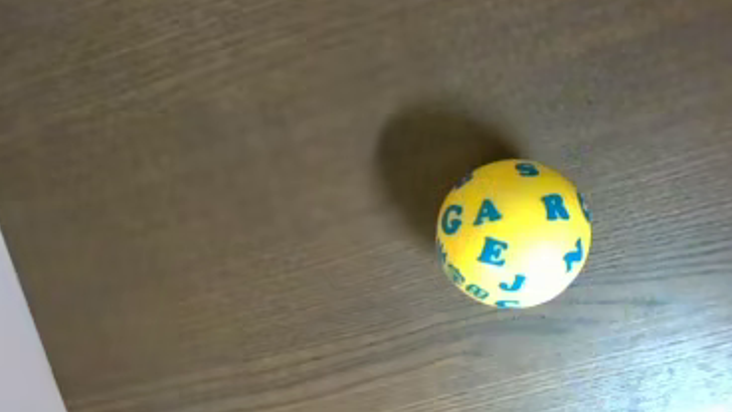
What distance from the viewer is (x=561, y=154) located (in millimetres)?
329

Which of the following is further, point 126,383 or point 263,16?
point 126,383

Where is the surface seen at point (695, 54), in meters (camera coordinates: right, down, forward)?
(0.156, -0.072, 0.325)

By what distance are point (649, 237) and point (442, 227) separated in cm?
11.6

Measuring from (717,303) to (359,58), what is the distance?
0.218 meters

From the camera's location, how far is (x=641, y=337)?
34.3 centimetres

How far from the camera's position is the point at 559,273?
27.4 cm

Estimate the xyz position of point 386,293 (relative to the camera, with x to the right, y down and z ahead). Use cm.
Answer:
(1.0, 4.5, 33.6)

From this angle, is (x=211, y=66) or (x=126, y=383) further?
(x=126, y=383)

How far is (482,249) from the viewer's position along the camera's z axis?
273 millimetres

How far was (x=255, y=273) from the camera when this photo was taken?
1.090 feet

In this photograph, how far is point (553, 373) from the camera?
0.344 metres

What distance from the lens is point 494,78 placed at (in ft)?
1.059

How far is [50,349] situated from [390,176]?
20.6cm

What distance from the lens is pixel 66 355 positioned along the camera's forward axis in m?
0.335

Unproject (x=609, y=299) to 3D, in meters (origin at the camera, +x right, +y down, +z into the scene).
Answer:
(0.122, 0.048, 0.340)

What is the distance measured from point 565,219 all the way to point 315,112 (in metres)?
0.129

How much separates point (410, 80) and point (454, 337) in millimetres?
133

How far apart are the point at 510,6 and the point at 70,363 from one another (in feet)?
0.960

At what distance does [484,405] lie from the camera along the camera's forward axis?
13.62 inches
